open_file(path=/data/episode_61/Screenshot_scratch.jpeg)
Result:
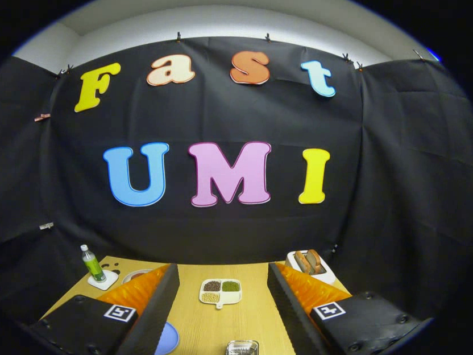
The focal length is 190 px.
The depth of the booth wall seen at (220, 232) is 86 cm.
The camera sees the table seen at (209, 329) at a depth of 38 cm.
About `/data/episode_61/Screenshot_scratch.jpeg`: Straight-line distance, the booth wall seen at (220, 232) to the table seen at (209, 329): 54 cm.
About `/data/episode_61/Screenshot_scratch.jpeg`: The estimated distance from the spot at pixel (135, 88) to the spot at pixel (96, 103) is 22 cm.
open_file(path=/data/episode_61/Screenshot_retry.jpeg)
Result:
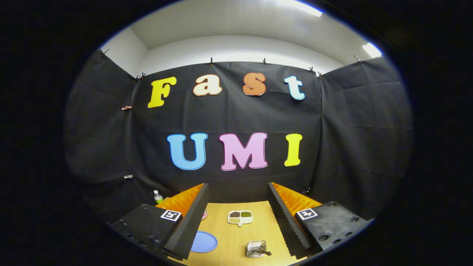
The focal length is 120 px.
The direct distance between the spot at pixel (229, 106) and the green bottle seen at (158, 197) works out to 90 cm.
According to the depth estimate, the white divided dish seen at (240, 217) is 62 cm from the camera.
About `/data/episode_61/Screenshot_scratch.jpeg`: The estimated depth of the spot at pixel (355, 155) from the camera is 95 cm.
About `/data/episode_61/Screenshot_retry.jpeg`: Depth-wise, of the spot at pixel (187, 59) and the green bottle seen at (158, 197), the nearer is the green bottle seen at (158, 197).
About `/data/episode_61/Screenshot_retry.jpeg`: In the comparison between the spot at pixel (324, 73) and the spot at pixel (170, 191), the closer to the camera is the spot at pixel (170, 191).
